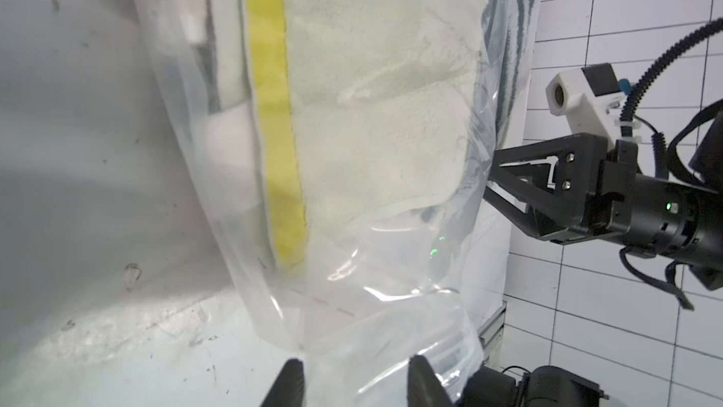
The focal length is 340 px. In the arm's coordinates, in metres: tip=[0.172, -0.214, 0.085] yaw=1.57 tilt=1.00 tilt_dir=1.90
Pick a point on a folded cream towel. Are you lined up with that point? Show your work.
Folded cream towel: at (365, 55)
Spot straight below the gripper: (195, 295)
Offset right in the picture ≈ 0.058 m
Offset up in the picture ≈ 0.087 m
Picture right, in the arm's axes = (cos(yaw), sin(yaw)) = (cos(1.57), sin(1.57)) = (0.001, 1.000)
Picture up, in the arm's axes = (-sin(yaw), cos(yaw)) = (-1.000, 0.001)
Move = offset right · picture right + offset up · picture up = 0.058 · (0.001, 1.000) + 0.087 · (-1.000, 0.001) = (-0.087, 0.058) m
New position = tip + move = (0.172, -0.214) + (-0.087, 0.058) = (0.085, -0.156) m
Length of the move = √((-0.087)² + 0.058²) = 0.105 m
Lined up (within 0.02 m)? 0.105 ≥ 0.02, so no
